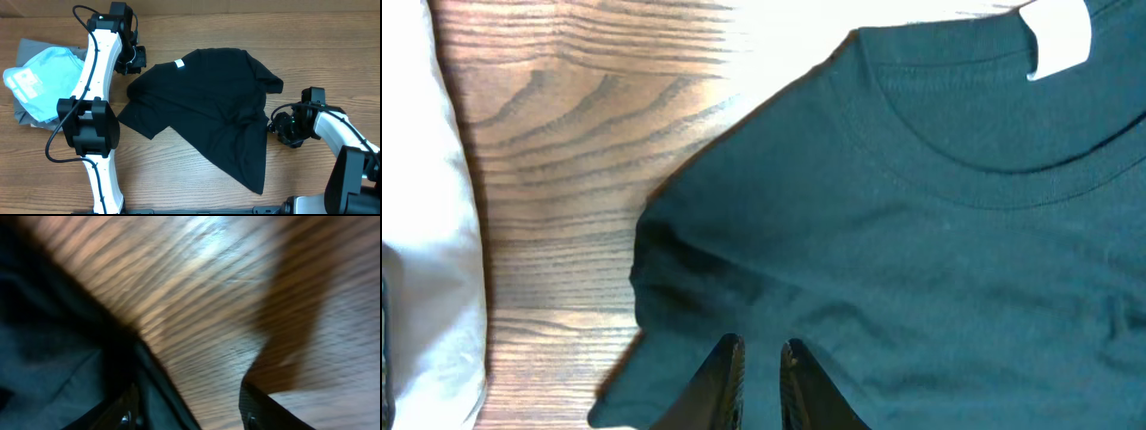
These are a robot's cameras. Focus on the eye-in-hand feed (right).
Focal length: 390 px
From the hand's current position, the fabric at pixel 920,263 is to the right.
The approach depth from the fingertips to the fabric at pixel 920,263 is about 11.3 centimetres.
